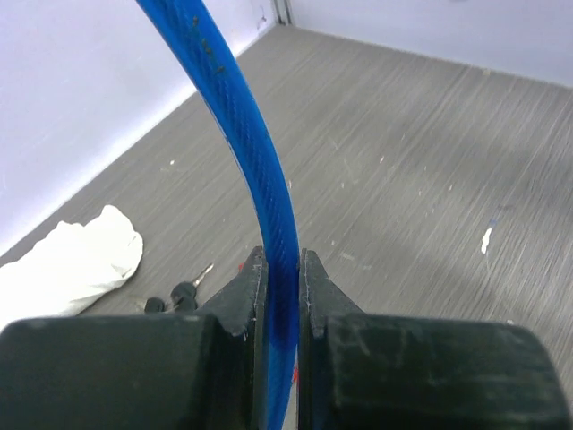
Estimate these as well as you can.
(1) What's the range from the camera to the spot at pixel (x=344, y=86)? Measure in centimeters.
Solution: about 57.9 cm
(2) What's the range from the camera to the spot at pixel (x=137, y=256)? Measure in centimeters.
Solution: about 46.3 cm
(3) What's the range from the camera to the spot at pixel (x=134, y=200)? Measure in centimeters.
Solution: about 53.5 cm
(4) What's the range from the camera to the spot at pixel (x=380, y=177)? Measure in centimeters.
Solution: about 45.8 cm
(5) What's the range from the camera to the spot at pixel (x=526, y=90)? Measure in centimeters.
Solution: about 48.7 cm
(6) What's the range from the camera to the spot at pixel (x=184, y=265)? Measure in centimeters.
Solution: about 44.7 cm
